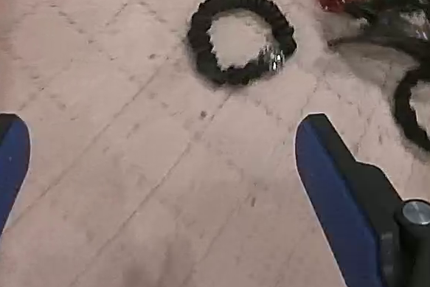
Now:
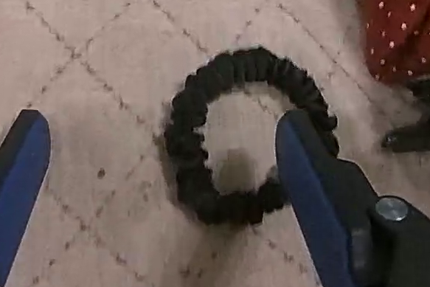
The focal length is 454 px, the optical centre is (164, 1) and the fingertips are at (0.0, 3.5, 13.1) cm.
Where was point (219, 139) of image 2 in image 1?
[220, 39]
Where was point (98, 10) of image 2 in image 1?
out of view
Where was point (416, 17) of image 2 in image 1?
out of view
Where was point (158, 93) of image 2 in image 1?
[182, 15]
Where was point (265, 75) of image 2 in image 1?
[246, 4]
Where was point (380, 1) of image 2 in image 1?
out of view
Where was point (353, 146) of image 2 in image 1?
[308, 47]
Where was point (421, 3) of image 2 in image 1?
out of view
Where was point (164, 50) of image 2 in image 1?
out of view
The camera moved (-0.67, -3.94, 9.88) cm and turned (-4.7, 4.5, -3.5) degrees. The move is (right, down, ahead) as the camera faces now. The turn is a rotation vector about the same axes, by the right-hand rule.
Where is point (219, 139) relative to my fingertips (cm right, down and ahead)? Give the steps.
Match in image 1: (220, 39)
Lens distortion: small
Without the rotation = (220, 39) rotated by (4.7, -4.5, 3.5) degrees = (183, 4)
Disparity in y = 4 - 139 = -135 px
Pixels from centre = 4 - 1 = 3 px
Depth = (focal length * move down - pixels from centre * move ahead) / disparity = (454 * (-3.94) - 3 * 9.88) / (-135) = (-1788.76 - 29.64) / (-135) = -1818.4 / (-135) = 13.5 cm
Right of the camera: about 1.7 cm
Down from the camera: about 4.3 cm
From the fingertips = (right, down, depth) - fingertips = (1.7, 4.3, 13.5) - (0.0, 3.5, 13.1) = (1.7, 0.8, 0.4) cm
Between the fingers? yes
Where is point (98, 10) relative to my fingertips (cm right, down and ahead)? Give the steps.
Match in image 1: out of view, so can't triangulate
Depth: about 14.4 cm
Right of the camera = (x - centre x) * depth / focal length = (98 - 164) * 14.4 / 454 = -2.1 cm
Down from the camera = (y - centre y) * depth / focal length = (10 - 1) * 14.4 / 454 = 0.3 cm
From the fingertips = (right, down, depth) - fingertips = (-2.1, 0.3, 14.4) - (0.0, 3.5, 13.1) = (-2.1, -3.2, 1.3) cm
Between the fingers? no
